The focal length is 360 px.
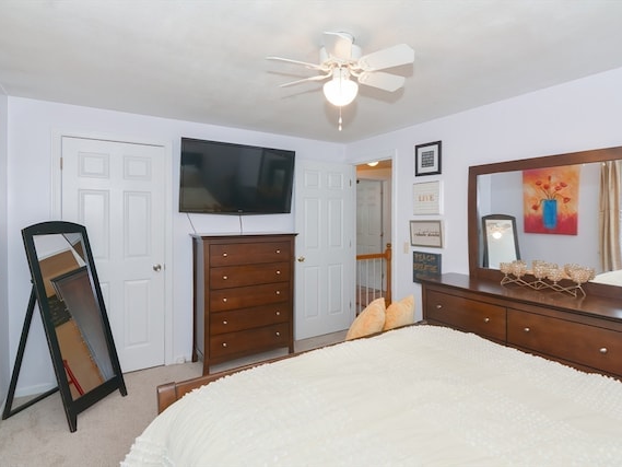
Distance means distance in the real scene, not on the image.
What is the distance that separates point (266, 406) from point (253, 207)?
2671mm

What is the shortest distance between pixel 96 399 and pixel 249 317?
4.24 ft

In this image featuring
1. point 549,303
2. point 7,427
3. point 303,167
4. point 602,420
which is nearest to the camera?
point 602,420

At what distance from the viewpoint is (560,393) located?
128 cm

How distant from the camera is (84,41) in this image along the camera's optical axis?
1918mm

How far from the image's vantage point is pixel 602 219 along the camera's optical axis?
2.20m

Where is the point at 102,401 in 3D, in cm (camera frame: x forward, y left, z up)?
(281, 160, -129)

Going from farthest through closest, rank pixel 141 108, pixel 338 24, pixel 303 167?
1. pixel 303 167
2. pixel 141 108
3. pixel 338 24

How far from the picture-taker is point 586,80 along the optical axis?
2.26 metres

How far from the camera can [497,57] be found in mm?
2014

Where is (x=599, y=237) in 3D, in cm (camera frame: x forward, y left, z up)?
(222, -186, -3)

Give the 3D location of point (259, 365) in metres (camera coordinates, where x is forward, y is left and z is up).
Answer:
(1.64, 0.23, -0.61)

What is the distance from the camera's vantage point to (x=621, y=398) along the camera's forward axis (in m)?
1.23

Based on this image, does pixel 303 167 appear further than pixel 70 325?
Yes

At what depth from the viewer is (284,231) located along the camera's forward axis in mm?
4110

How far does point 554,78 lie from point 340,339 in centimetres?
316

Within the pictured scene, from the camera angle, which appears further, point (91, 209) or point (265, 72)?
point (91, 209)

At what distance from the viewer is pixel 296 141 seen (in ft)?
13.6

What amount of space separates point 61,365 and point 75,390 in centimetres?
26

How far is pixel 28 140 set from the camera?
291cm

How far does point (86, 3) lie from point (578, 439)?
8.00 feet

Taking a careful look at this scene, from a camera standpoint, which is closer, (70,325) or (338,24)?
(338,24)

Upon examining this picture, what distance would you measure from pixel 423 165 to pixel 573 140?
1.26 metres
